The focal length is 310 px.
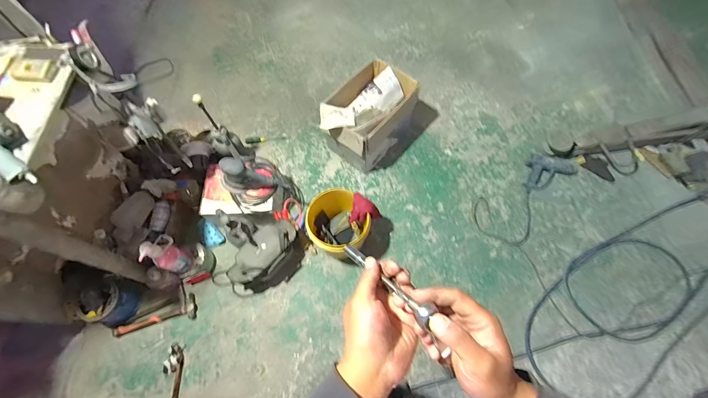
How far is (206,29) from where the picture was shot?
2261mm

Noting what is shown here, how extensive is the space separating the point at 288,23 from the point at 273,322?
194.9 centimetres

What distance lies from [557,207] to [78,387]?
87.63 inches

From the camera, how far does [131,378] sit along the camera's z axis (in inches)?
49.89

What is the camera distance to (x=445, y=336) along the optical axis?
315 mm

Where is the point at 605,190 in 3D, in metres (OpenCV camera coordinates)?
(1.235, -0.042, 1.539)

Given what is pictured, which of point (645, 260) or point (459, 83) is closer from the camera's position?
point (645, 260)

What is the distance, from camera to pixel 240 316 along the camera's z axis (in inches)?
53.63

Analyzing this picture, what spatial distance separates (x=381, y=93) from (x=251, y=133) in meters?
0.759

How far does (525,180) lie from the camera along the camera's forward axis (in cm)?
156.6

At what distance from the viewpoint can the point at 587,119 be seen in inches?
68.92

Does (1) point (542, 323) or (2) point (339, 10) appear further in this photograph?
(2) point (339, 10)

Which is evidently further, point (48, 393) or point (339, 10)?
point (339, 10)

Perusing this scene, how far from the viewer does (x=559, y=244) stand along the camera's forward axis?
1.454m

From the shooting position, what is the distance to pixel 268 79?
6.204 ft

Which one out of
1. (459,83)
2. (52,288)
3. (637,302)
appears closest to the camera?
(52,288)

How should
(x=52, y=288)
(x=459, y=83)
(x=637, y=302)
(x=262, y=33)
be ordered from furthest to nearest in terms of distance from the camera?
(x=262, y=33) → (x=459, y=83) → (x=637, y=302) → (x=52, y=288)

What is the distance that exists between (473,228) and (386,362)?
128.5 cm

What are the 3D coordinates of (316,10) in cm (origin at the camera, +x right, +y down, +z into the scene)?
(-26.6, -134.1, 223.6)

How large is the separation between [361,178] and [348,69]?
0.783m

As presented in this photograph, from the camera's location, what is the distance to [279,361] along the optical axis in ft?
4.278

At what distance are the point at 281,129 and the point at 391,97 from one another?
0.648 metres

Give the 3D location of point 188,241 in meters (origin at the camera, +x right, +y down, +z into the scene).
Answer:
(-0.744, 0.192, 1.407)
